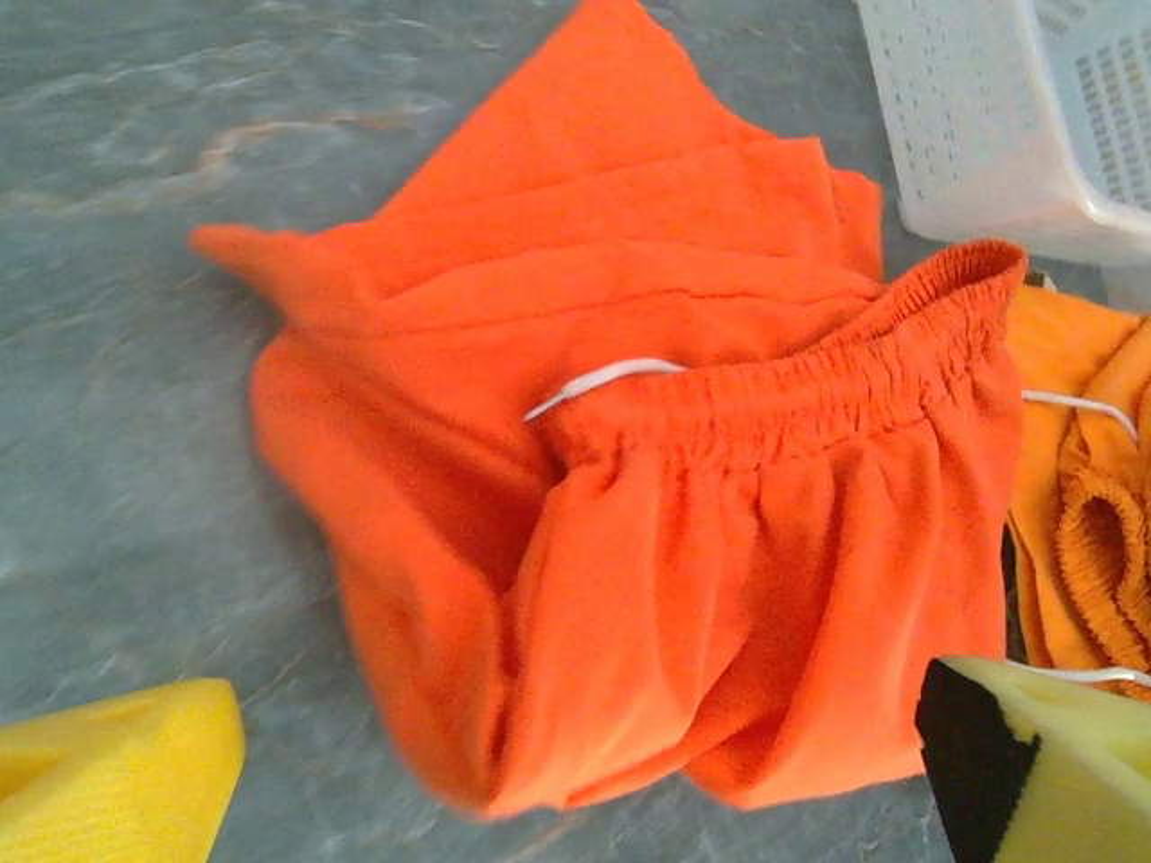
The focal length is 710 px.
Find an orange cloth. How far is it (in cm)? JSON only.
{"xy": [705, 570], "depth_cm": 23.2}
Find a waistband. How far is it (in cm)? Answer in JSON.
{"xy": [869, 378], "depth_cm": 29.9}
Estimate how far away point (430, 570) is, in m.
0.184
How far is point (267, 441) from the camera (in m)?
0.210
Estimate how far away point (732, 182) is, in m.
0.325
